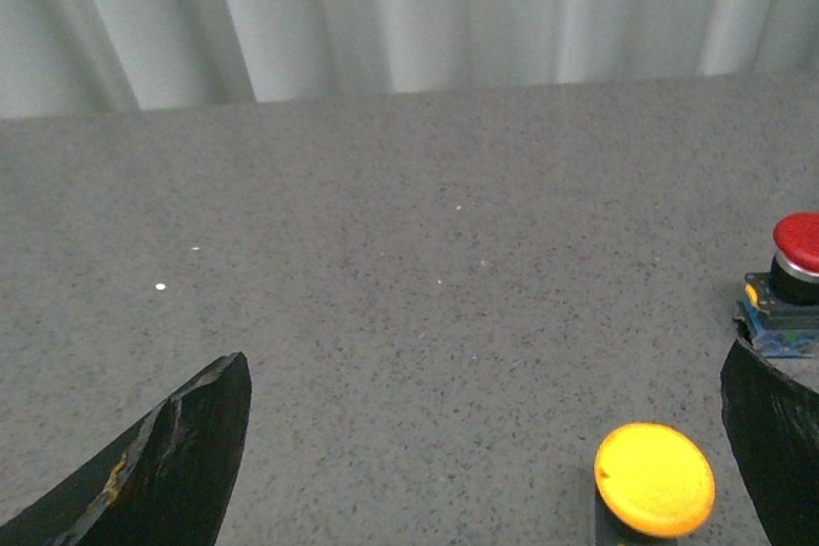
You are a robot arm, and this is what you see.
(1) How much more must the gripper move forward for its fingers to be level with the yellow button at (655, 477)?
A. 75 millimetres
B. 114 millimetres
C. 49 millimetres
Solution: C
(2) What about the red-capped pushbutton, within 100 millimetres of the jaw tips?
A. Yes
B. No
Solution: B
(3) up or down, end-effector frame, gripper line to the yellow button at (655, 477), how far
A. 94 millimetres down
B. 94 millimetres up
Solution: A
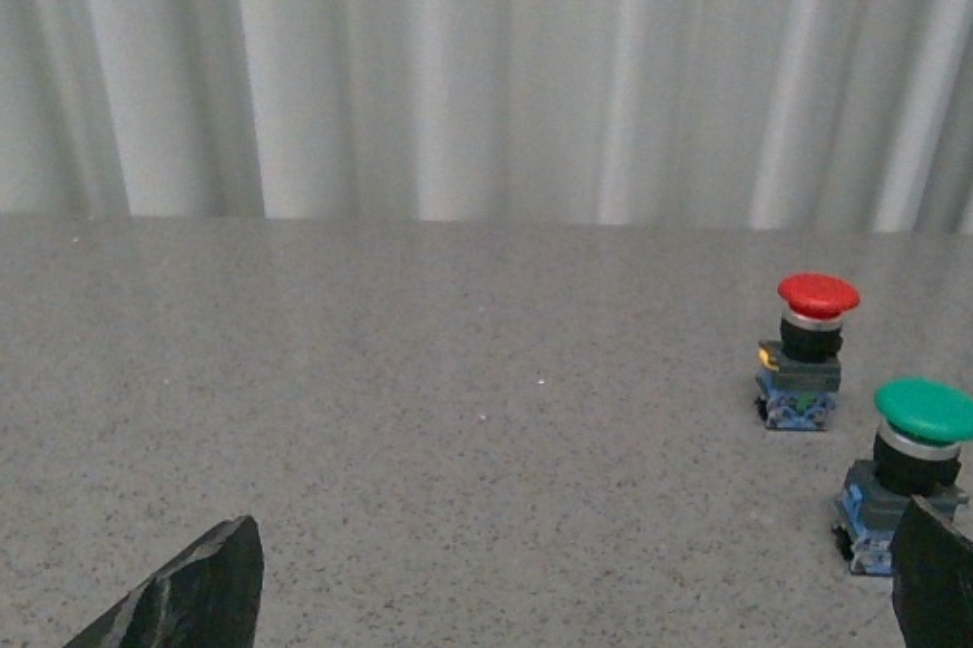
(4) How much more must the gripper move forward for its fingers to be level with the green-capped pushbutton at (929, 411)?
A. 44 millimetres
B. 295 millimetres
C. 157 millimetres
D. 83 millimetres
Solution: C
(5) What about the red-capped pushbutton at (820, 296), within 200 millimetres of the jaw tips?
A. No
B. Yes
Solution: A
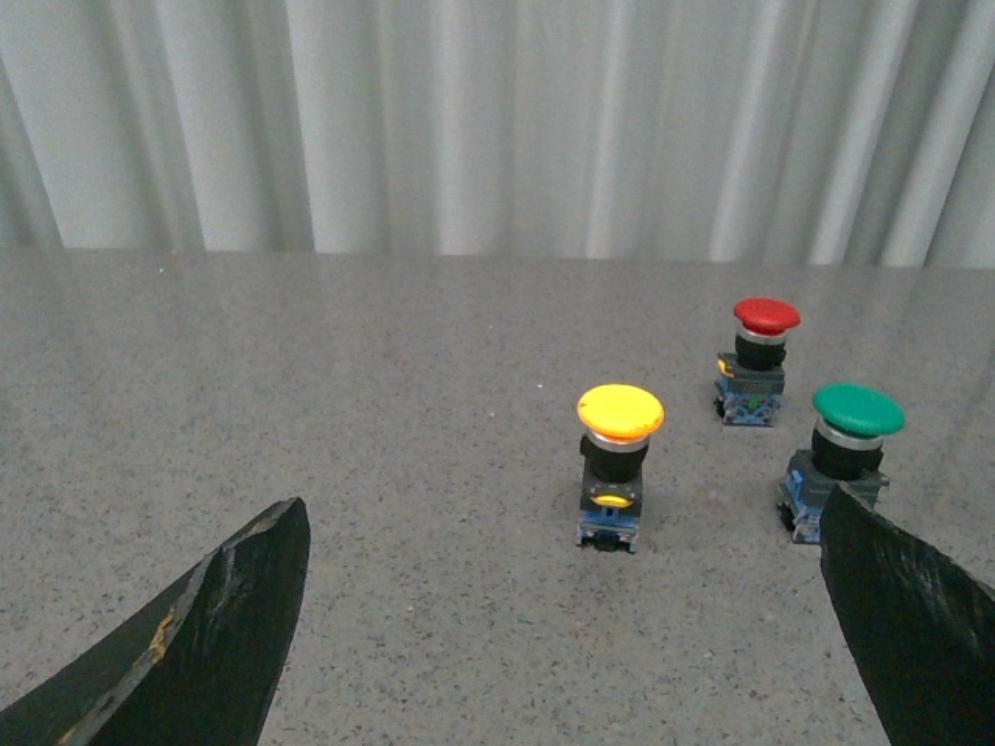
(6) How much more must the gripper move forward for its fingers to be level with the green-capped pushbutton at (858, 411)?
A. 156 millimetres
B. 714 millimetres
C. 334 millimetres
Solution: A
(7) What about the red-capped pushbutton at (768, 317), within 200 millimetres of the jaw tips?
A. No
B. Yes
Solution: A
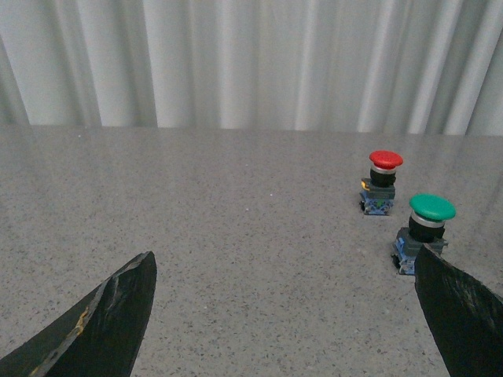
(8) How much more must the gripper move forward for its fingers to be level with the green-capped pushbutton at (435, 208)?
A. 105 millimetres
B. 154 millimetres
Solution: B
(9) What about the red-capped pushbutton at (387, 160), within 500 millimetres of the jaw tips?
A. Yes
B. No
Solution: A
